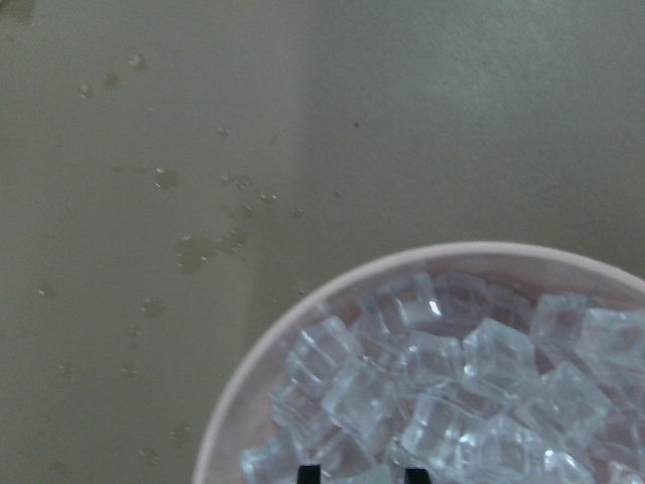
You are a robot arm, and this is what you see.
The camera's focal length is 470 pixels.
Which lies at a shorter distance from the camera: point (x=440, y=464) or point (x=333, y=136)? Point (x=440, y=464).
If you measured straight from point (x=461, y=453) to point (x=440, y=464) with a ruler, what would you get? About 0.9cm.
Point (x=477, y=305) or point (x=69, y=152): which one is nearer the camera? Point (x=477, y=305).
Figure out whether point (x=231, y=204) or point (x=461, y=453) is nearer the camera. Point (x=461, y=453).
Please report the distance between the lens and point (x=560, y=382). About 17.7cm.
